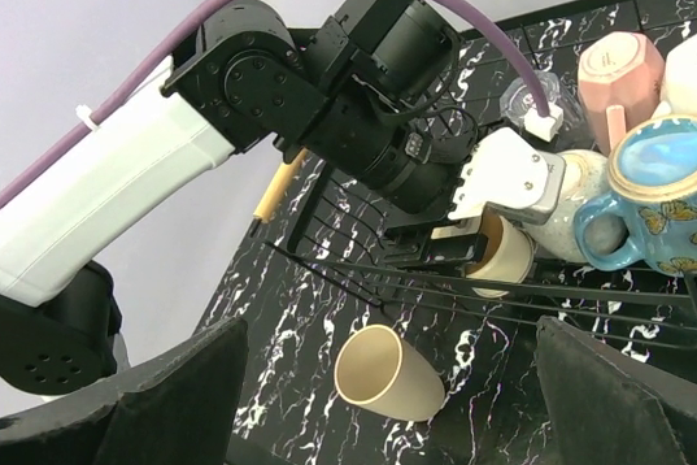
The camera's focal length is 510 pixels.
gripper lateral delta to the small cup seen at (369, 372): Left: 2.2 cm
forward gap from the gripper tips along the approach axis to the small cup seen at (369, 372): 16.9 cm
